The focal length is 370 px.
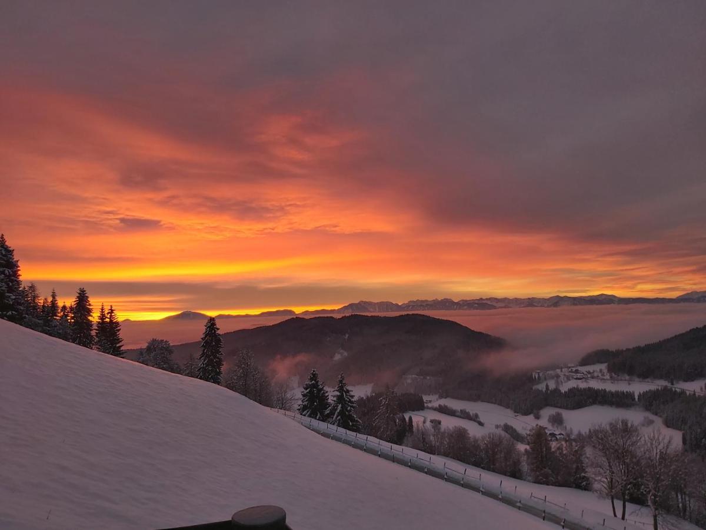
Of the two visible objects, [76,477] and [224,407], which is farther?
[224,407]

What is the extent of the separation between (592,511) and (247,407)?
117 ft

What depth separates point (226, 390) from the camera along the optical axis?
33219mm

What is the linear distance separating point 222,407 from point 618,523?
38130 millimetres

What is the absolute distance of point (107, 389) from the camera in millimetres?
20906

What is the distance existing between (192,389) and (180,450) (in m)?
12.5

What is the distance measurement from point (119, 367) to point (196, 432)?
32.4 feet

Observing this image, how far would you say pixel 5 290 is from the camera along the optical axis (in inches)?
1537

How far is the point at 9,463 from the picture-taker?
10.5 metres

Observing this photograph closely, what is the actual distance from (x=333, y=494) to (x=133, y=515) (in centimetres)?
1099

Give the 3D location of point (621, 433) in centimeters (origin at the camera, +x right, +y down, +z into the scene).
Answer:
(3294, 2060, 4572)

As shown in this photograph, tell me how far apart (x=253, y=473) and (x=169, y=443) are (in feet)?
13.9

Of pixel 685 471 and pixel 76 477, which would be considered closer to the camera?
pixel 76 477

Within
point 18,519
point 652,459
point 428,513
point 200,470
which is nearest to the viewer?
point 18,519

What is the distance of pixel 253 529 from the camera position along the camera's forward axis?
2613mm

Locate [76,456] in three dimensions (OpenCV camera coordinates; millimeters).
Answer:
(-9428, 6503, 12695)

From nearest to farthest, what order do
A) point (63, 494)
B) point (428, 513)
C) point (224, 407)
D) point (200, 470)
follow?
point (63, 494), point (200, 470), point (428, 513), point (224, 407)

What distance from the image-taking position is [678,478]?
48.7 metres

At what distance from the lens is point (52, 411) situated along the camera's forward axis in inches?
608

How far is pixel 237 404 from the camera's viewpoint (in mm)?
30016

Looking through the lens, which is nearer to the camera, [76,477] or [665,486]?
[76,477]

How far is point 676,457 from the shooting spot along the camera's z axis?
4688 cm

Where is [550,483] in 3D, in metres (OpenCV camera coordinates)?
(39.27, 43.36, 73.94)
